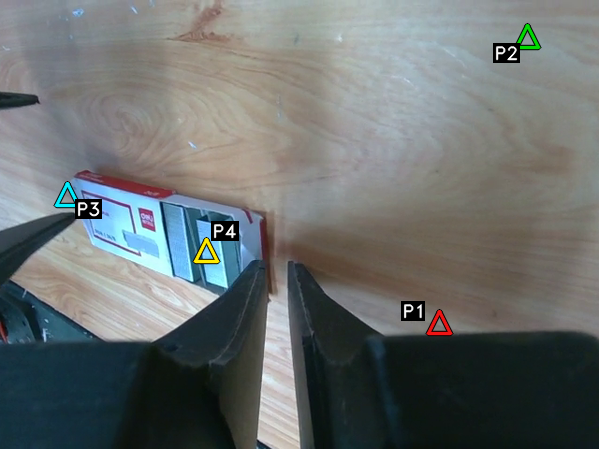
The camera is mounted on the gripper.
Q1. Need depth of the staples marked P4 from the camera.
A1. 6 inches.

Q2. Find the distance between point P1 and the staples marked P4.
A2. 4 inches.

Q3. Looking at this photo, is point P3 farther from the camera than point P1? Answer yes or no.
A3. Yes.

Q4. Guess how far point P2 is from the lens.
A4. 3 inches.

